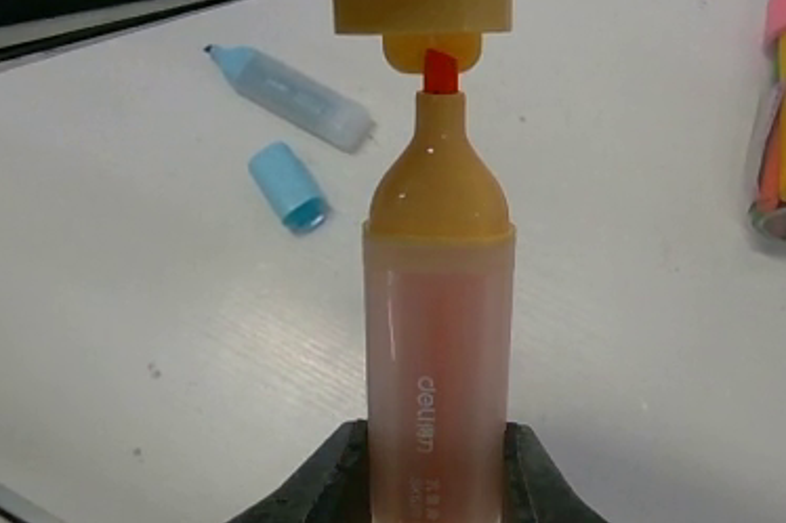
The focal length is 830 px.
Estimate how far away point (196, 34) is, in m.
0.454
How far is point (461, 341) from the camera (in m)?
0.127
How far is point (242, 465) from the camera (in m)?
0.387
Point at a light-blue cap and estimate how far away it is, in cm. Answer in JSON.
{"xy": [284, 179], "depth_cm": 40.5}
